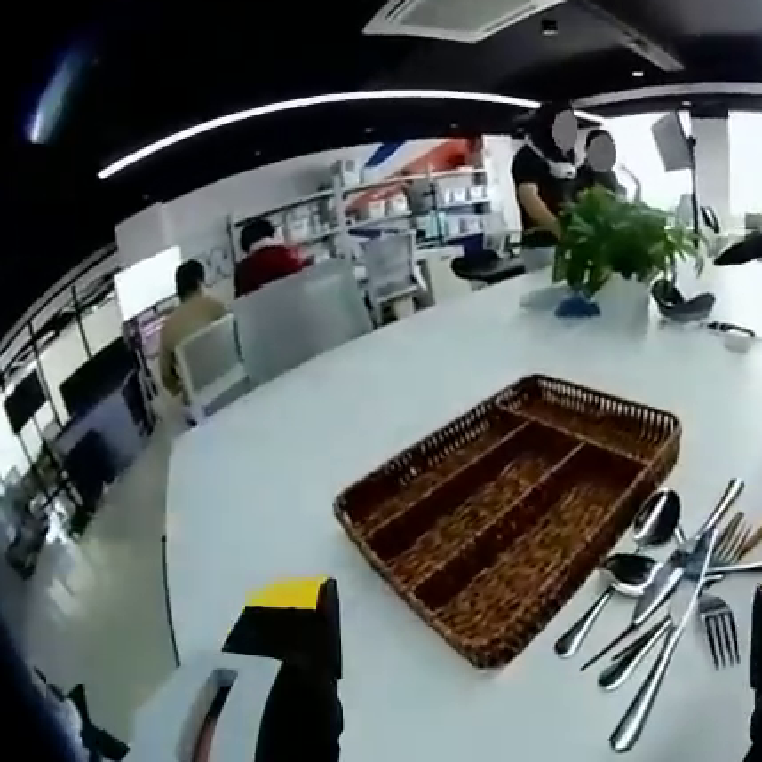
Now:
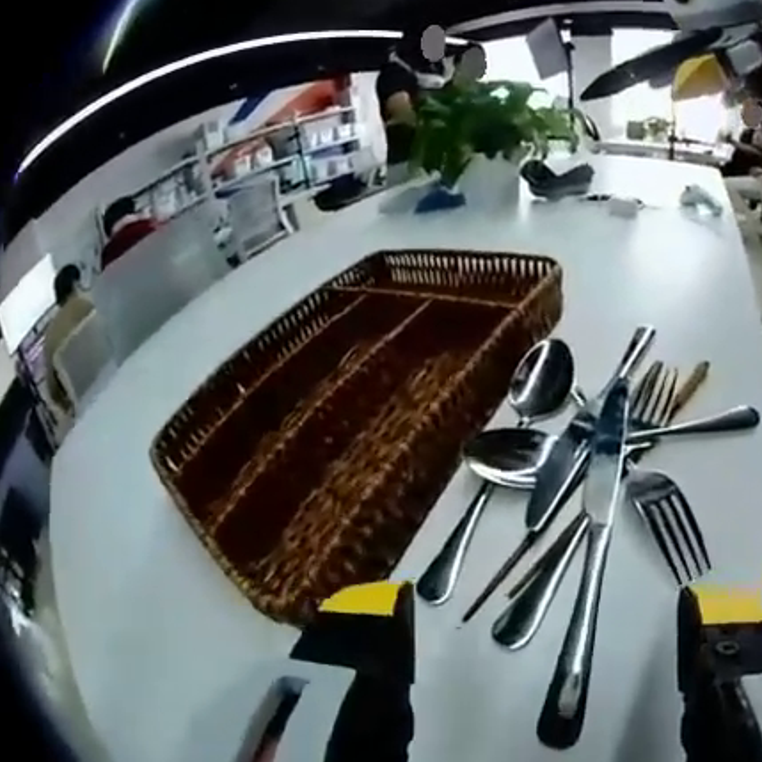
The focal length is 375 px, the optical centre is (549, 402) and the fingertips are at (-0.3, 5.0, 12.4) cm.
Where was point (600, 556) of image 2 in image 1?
[671, 645]
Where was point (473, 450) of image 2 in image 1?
[606, 566]
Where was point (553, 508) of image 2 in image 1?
[650, 611]
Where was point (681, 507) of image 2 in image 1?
[729, 623]
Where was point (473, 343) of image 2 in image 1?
[611, 483]
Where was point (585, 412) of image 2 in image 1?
[682, 549]
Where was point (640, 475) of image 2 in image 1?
[708, 597]
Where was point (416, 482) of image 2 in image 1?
[567, 582]
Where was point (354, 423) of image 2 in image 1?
[519, 528]
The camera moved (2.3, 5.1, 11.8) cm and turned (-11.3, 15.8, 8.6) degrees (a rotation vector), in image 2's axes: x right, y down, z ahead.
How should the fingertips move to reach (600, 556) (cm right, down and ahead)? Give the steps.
Match in image 1: (671, 645)
Lens distortion: too large to triangulate
Depth ≈ 18.1 cm
Right of the camera ≈ 2.6 cm
Down from the camera ≈ 8.0 cm
Offset = (right, down, depth) - fingertips = (2.6, 8.0, 18.1) - (-0.3, 5.0, 12.4) = (2.9, 3.0, 5.7) cm
Between the fingers? no
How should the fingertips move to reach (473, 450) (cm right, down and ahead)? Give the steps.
Match in image 1: (606, 566)
Lens distortion: too large to triangulate
Depth ≈ 20.8 cm
Right of the camera = (x - centre x) × depth / focal length = (473 - 549) × 20.8 / 375 = -4.2 cm
Down from the camera = (y - centre y) × depth / focal length = (450 - 402) × 20.8 / 375 = 2.7 cm
Offset = (right, down, depth) - fingertips = (-4.2, 2.7, 20.8) - (-0.3, 5.0, 12.4) = (-3.9, -2.3, 8.4) cm
Between the fingers? no
